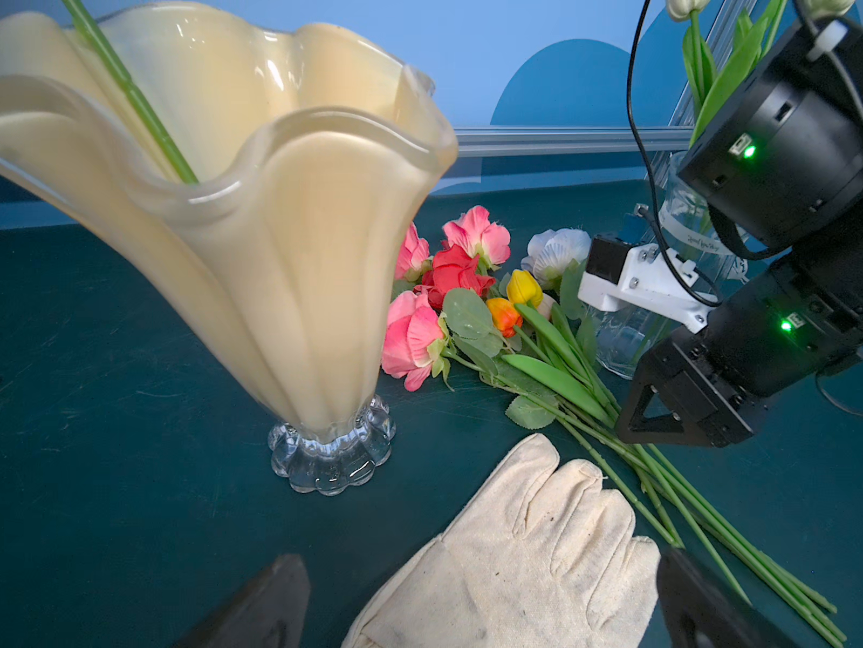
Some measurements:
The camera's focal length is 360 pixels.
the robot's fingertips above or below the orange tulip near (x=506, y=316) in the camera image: below
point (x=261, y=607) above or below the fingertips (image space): below
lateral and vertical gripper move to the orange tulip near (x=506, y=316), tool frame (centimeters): right: 2.1, down: 4.5
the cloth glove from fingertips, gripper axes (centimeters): right: 3.4, down: 14.5, forward: 8.9
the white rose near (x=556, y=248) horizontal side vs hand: right
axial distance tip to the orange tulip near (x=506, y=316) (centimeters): 25.8
